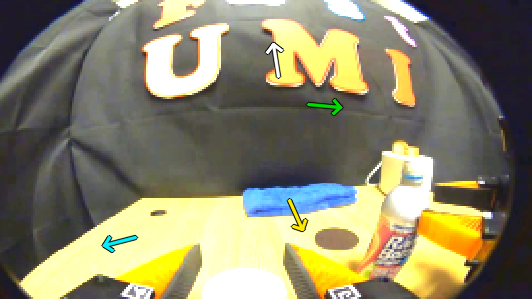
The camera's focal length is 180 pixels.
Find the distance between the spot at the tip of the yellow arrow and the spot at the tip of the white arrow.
approximately 653 millimeters

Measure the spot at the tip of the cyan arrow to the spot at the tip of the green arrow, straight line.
approximately 821 millimeters

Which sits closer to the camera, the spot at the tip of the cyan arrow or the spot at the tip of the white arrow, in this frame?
the spot at the tip of the cyan arrow

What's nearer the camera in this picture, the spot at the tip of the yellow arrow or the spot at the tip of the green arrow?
the spot at the tip of the yellow arrow

